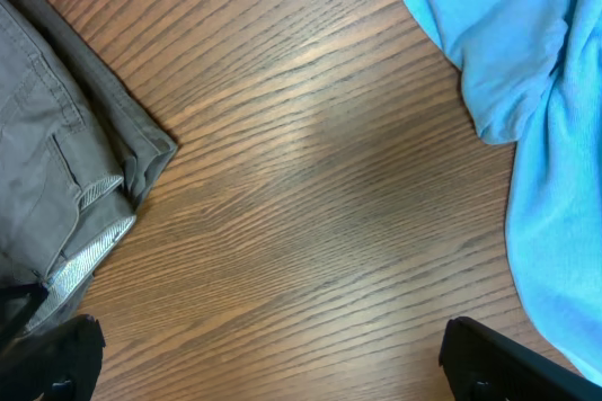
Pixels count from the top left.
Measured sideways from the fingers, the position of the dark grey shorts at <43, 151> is 19.4 cm to the left.
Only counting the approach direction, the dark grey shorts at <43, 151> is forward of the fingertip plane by 22.3 cm.
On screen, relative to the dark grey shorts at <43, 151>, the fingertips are lower.
